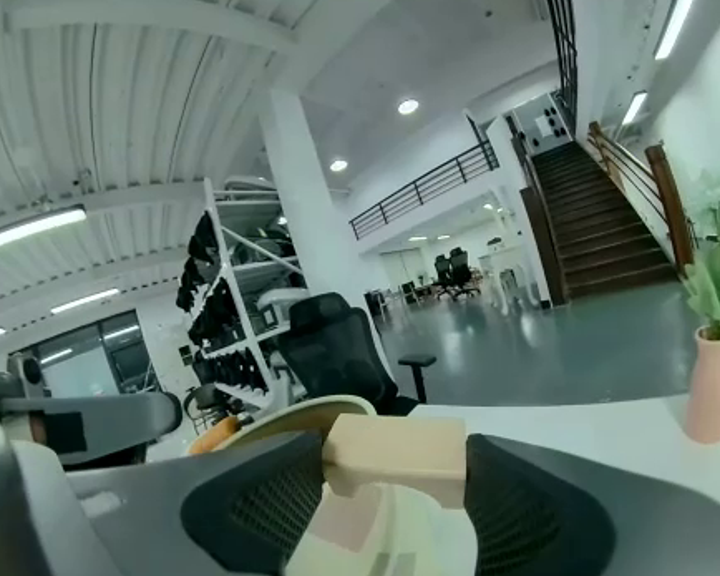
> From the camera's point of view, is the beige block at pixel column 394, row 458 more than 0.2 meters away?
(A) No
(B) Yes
(A)
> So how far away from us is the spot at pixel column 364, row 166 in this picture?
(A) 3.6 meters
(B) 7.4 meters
(B)
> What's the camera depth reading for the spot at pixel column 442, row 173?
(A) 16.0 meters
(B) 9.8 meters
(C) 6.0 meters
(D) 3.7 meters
(C)
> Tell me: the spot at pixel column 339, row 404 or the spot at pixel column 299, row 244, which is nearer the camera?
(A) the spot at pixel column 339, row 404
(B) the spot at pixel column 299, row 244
(A)
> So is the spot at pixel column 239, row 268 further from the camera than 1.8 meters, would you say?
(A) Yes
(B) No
(B)
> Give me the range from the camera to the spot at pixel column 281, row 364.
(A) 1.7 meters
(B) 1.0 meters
(A)
